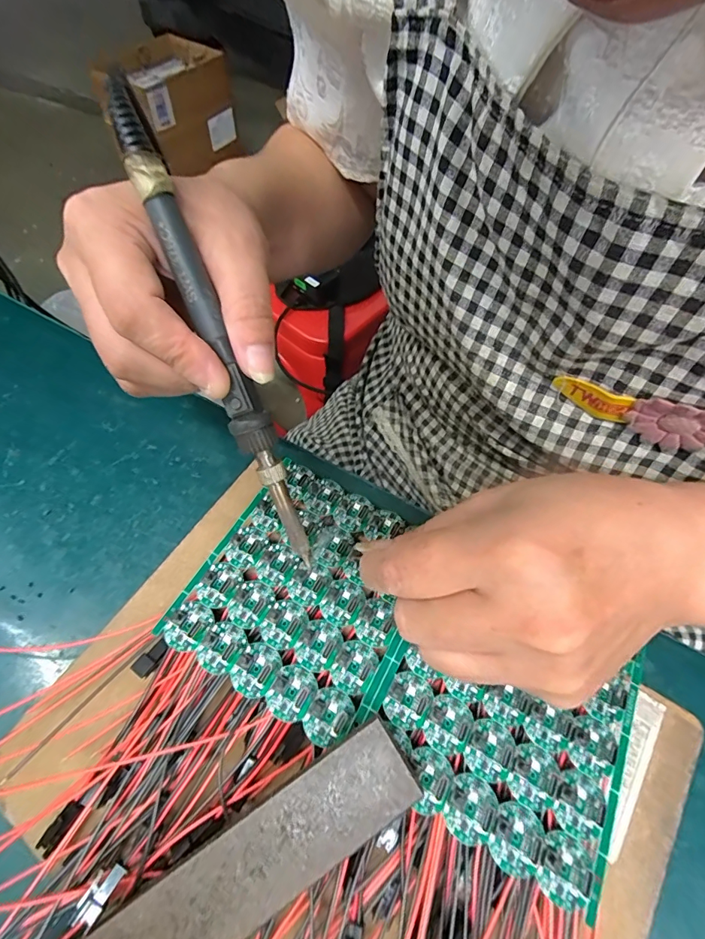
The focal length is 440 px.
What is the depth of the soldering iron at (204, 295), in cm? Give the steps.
Edge pixels: (107, 74), (307, 566)
Real size parallel to the image plane ~ 21.9 cm
Size in the image = sqrt((307 - 107)**2 + (566 - 74)**2) = 531 px
Distance = focal length * real size / size in the image = 440 * 21.9 / 531 = 18.1 cm
